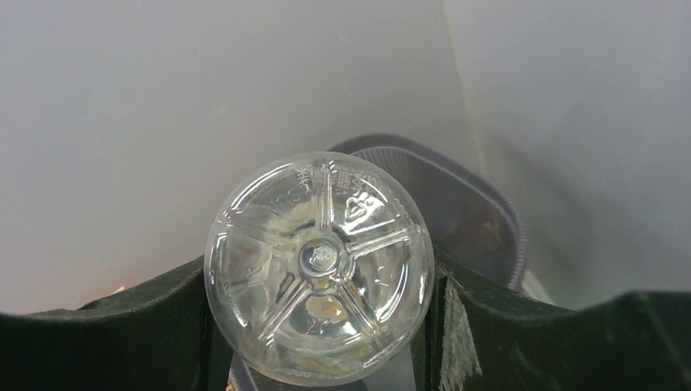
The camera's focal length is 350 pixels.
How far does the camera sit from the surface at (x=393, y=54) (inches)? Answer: Maybe 14.6 inches.
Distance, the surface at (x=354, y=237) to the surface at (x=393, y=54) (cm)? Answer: Somewhere around 31.9 centimetres.
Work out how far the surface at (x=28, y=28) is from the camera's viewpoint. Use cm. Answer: Somewhere near 29.3 centimetres.
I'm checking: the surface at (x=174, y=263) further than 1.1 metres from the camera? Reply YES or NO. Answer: NO
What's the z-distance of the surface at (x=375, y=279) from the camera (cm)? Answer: Roughly 10.1 centimetres.
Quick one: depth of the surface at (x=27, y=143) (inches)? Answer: The camera is 13.5 inches from the surface at (x=27, y=143).
